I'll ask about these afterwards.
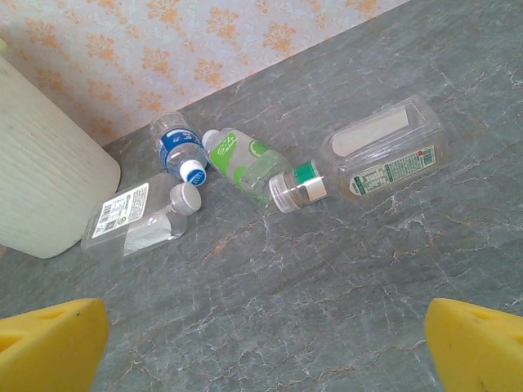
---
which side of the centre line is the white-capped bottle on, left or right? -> Left
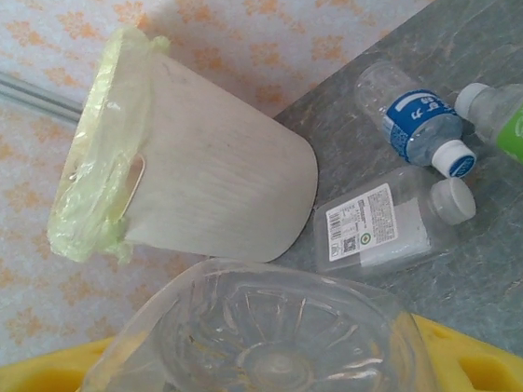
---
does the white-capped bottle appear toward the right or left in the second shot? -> Right
